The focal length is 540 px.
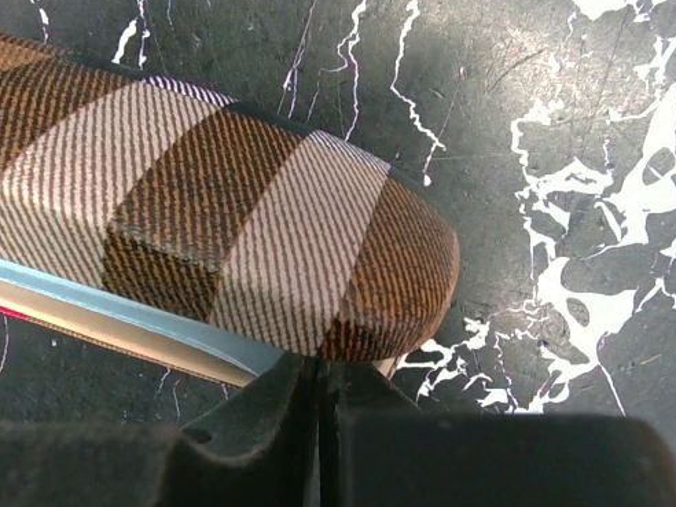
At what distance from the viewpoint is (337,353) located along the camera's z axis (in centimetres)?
9.1

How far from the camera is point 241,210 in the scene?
0.090m

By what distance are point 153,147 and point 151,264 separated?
2.2 centimetres

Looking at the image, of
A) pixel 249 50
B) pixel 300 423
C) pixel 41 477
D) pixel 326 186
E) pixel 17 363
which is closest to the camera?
pixel 41 477

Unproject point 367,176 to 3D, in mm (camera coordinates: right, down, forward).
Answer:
(6, -15, 104)

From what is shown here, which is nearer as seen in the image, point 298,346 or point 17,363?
point 298,346

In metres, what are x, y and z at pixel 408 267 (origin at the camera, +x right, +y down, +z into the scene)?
(0.012, 0.002, 0.095)

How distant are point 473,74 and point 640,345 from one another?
0.290ft

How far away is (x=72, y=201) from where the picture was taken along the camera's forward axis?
84 mm

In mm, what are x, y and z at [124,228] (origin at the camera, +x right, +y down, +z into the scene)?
(-33, -4, 84)

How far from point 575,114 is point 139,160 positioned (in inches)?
4.08

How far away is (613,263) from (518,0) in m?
0.072

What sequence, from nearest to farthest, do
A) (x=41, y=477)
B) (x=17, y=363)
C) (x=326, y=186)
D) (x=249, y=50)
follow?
(x=41, y=477), (x=326, y=186), (x=249, y=50), (x=17, y=363)

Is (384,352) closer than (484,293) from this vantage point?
Yes

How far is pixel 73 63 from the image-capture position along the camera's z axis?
4.04 inches

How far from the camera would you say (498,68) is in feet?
0.440

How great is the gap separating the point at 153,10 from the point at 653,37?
0.408 ft

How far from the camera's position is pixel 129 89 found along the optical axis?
100 mm

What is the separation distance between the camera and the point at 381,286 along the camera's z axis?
0.090 meters

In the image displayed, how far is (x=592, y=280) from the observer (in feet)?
0.477

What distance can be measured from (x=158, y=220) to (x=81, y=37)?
0.091 metres

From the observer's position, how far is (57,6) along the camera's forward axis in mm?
146
